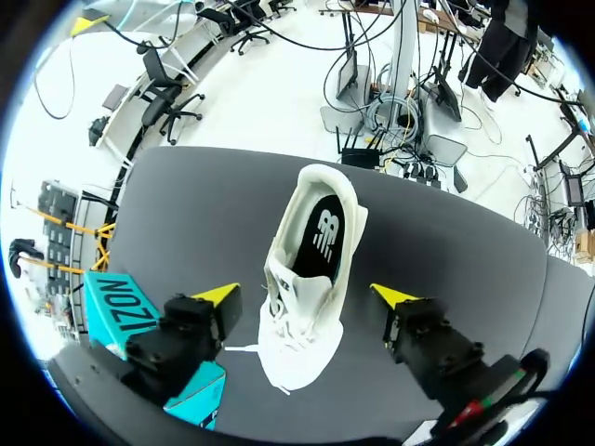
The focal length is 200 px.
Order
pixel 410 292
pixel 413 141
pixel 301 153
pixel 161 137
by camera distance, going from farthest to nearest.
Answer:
pixel 161 137, pixel 301 153, pixel 413 141, pixel 410 292

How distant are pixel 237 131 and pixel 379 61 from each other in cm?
148.4

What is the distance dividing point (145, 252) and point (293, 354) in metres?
0.44

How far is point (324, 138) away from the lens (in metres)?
1.07

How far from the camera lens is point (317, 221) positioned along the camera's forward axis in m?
0.23

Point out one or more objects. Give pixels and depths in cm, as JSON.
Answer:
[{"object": "shoe", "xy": [307, 269], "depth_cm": 22.8}]

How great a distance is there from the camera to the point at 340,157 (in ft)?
3.31

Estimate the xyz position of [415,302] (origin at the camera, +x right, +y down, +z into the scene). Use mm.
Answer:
(53, 39, 75)

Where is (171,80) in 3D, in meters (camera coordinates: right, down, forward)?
(-1.336, -1.422, 1.288)

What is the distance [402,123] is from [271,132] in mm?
890

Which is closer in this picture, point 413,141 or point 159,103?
point 413,141

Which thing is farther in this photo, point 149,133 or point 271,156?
point 149,133

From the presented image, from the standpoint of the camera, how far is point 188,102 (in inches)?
65.54

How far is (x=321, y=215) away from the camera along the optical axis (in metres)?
0.23

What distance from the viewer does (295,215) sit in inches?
8.52

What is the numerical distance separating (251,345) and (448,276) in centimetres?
31.9

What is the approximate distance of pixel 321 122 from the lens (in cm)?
120.3

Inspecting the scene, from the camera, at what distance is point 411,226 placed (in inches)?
9.68
